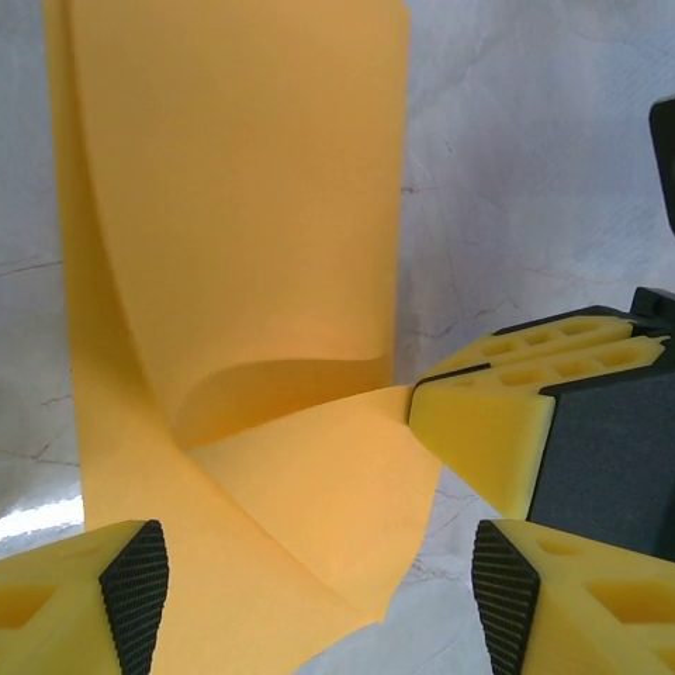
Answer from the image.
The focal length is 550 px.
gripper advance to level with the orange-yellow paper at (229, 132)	5.6 centimeters.
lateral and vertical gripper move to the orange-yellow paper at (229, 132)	1.9 centimeters to the left; 6.0 centimeters up.
